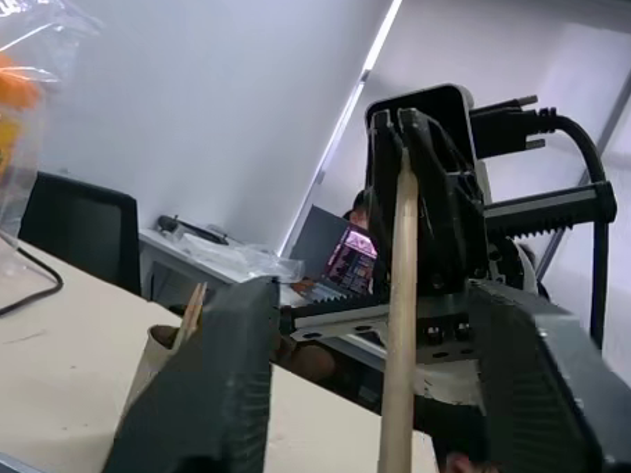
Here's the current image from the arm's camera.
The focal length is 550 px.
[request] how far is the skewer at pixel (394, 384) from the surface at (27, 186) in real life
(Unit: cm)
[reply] 63.9
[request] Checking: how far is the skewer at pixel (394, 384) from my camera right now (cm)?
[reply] 9.5
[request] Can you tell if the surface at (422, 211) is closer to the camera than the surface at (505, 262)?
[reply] yes
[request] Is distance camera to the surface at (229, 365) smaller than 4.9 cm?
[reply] no
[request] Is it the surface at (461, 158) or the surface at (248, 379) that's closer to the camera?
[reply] surface at (248, 379)
